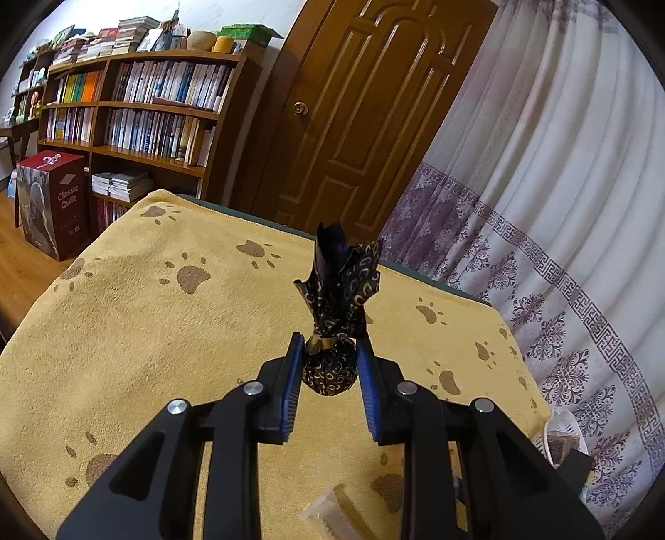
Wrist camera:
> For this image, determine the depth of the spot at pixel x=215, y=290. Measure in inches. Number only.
10.7
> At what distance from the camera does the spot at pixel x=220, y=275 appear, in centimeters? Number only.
29.2
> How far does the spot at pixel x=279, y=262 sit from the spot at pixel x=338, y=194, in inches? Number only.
38.1
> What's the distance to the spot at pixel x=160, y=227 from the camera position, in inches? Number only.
11.5
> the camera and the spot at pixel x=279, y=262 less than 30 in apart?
yes
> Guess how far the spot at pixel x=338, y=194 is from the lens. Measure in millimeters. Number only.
1249
